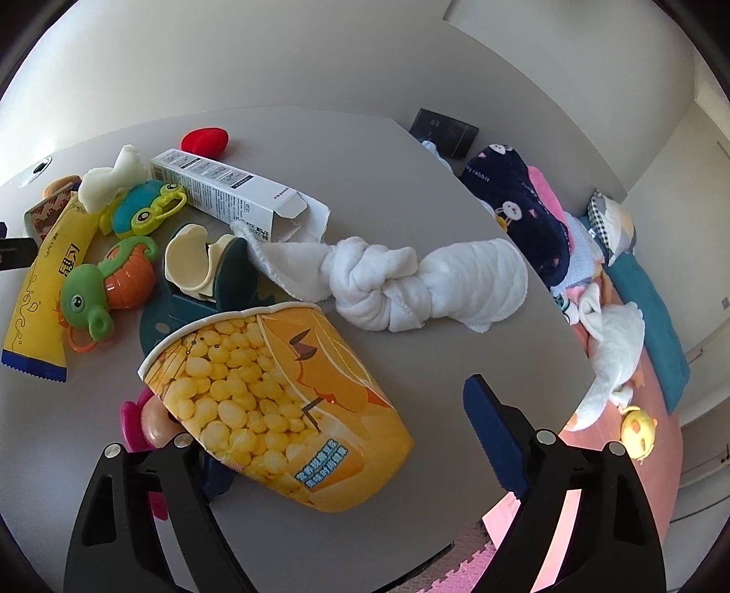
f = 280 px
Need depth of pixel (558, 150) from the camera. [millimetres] 647
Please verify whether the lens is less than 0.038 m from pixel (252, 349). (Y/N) N
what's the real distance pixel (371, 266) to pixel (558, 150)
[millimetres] 949
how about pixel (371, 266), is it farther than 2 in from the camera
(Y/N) Y
